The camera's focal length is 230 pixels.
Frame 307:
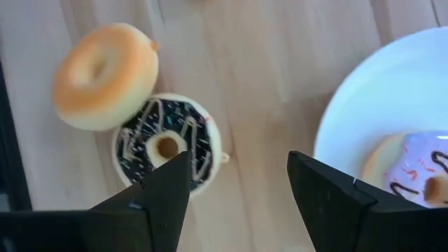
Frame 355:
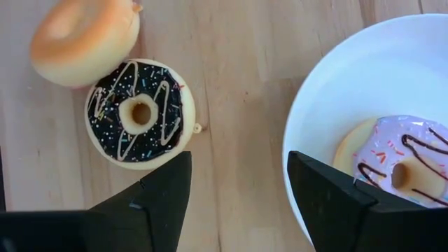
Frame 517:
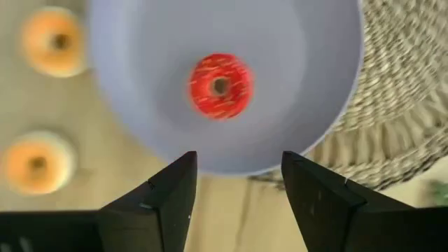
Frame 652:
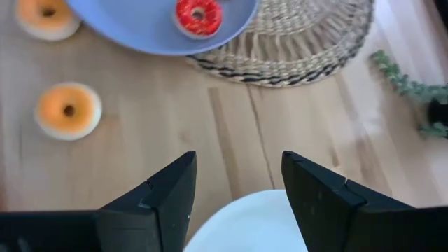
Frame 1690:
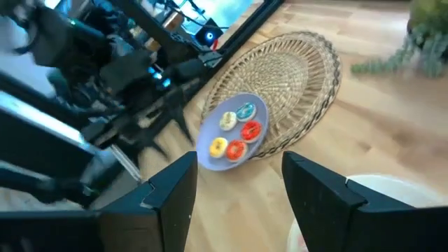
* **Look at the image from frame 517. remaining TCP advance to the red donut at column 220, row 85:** 7.1cm
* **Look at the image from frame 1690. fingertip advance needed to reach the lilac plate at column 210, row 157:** 37.1cm
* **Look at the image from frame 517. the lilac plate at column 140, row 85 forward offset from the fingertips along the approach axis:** 7.8cm
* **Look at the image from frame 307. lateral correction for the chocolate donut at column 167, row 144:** Left
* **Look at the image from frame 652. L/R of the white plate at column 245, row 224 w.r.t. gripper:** Right
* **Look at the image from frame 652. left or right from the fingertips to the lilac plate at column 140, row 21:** Left
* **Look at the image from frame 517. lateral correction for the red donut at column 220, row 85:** 1.2cm left
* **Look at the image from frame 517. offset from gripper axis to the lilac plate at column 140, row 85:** 7.4cm left, 2.3cm up
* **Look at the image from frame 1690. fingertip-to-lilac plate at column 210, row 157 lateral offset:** 4.1cm left
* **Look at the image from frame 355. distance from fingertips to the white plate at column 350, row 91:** 11.7cm
